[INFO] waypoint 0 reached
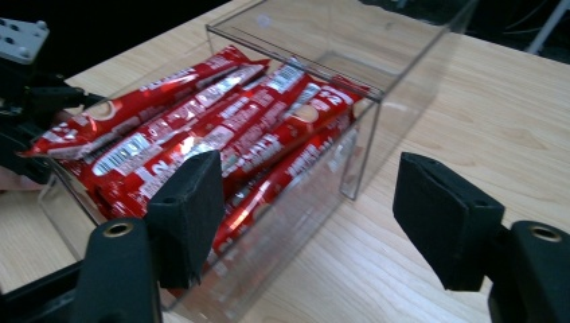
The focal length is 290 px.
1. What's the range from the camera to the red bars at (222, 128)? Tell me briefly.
16.4 cm.
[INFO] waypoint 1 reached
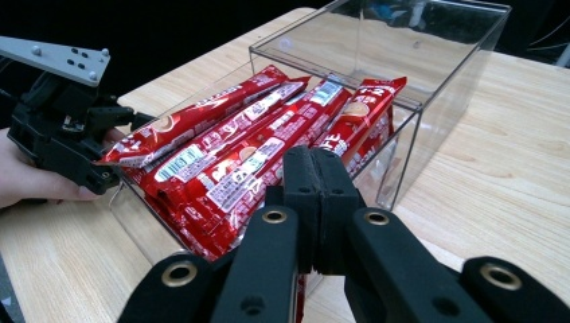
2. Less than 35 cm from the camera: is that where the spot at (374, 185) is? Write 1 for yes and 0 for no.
1
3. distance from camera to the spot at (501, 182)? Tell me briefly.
It's about 26.7 cm away.
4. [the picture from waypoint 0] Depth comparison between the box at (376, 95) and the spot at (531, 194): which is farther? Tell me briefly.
Farther: the spot at (531, 194)
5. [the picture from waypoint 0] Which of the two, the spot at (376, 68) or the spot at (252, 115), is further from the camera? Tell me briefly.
The spot at (376, 68) sits farther back.
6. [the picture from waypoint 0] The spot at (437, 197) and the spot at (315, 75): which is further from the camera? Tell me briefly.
The spot at (315, 75) is further.
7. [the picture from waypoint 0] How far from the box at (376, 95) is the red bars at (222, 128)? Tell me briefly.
It comes to 9.2 cm.
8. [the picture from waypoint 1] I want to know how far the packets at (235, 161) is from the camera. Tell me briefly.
Estimated at 16.6 cm.
